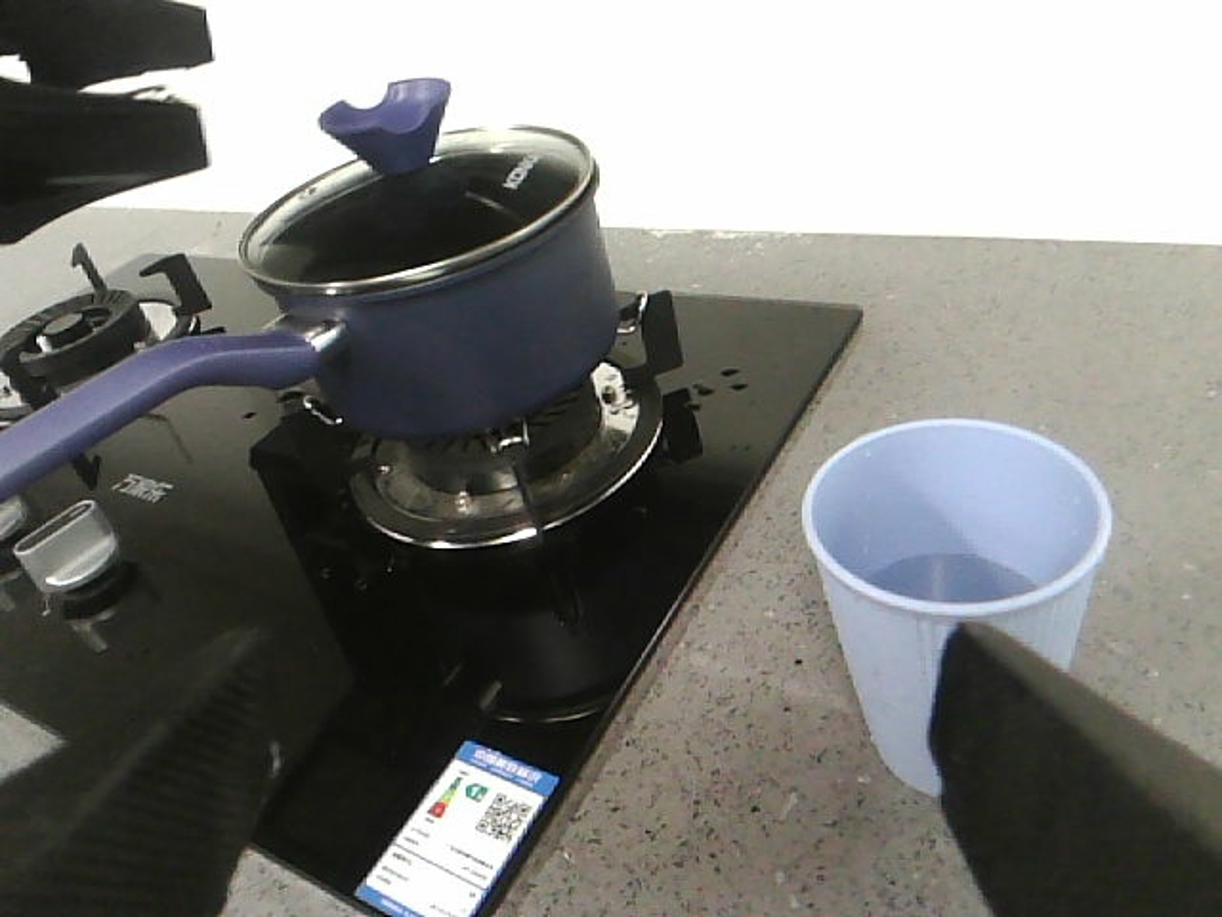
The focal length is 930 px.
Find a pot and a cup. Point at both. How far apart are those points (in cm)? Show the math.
Pot: pixel (434, 272), depth ≈ 38.0 cm
Cup: pixel (940, 524), depth ≈ 31.7 cm
Gap in the image plane ≈ 20.7 cm
Depth gap = 38.0 − 31.7 = 6.3 cm
Distance = √(gap in the image plane² + depth gap²) = √(20.7² + 6.3²) = 21.6 cm
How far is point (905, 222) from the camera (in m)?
0.623
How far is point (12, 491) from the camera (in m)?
0.307
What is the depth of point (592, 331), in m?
0.441
